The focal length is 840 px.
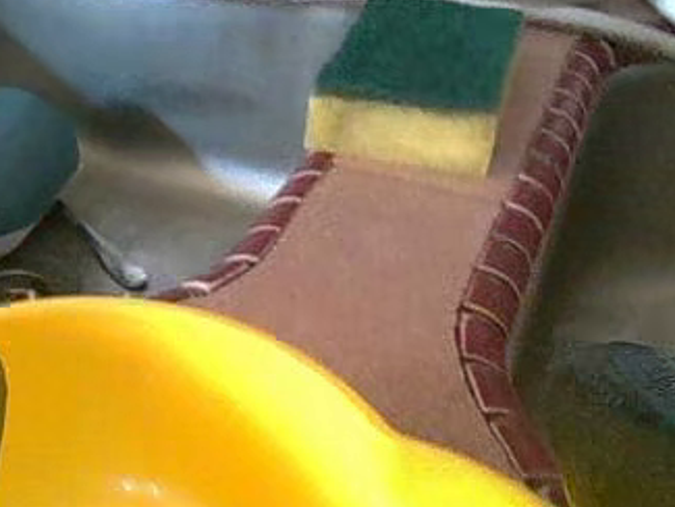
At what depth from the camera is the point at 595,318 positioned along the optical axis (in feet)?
1.307

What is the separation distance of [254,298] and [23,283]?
0.296 m

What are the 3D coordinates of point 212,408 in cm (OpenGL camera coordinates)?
(-2.2, -2.7, -14.6)

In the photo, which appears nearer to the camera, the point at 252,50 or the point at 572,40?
the point at 572,40

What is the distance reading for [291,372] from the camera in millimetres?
141

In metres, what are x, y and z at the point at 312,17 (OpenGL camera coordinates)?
(-0.015, 0.125, -0.465)

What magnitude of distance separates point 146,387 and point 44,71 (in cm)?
46.5

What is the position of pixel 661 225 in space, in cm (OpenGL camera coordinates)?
(15.5, 1.2, -44.1)

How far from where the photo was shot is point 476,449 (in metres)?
0.201

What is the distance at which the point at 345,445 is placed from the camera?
135 mm

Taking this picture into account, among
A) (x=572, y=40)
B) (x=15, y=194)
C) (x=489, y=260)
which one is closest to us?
(x=489, y=260)

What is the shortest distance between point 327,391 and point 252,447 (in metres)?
0.018

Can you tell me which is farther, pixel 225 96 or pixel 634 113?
pixel 225 96

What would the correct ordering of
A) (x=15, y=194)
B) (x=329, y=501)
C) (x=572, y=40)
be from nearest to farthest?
(x=329, y=501), (x=572, y=40), (x=15, y=194)

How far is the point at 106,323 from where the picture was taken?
0.481ft

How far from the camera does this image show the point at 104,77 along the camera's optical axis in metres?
0.543

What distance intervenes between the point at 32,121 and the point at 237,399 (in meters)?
0.409

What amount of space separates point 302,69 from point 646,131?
0.591 ft

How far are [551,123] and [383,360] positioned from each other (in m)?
0.155

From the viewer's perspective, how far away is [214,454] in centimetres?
14.7

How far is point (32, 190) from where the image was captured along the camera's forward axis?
1.608 ft

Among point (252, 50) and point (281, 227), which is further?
point (252, 50)

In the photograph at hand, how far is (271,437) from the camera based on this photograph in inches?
5.60
